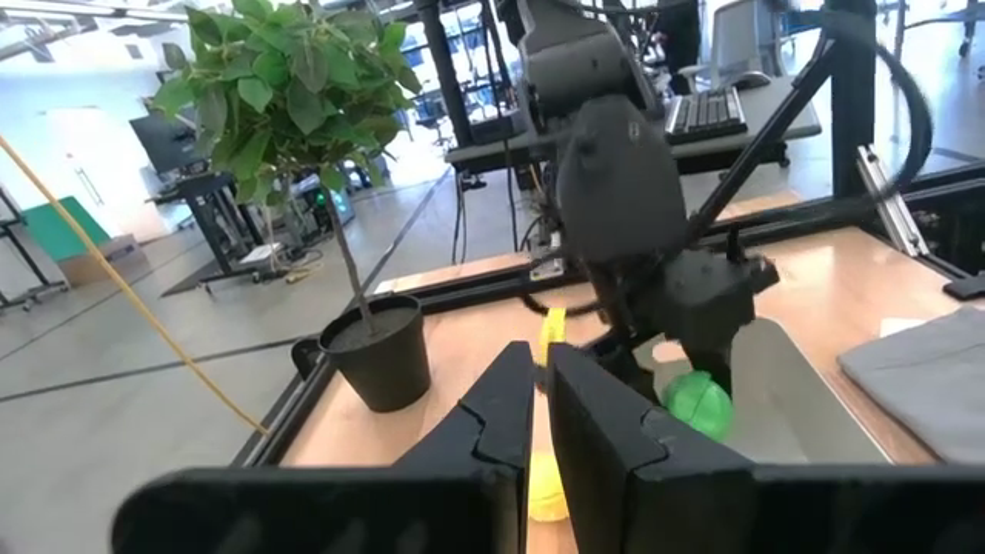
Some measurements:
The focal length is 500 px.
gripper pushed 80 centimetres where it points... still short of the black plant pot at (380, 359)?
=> No.
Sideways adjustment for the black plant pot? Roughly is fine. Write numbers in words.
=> Left thirteen centimetres.
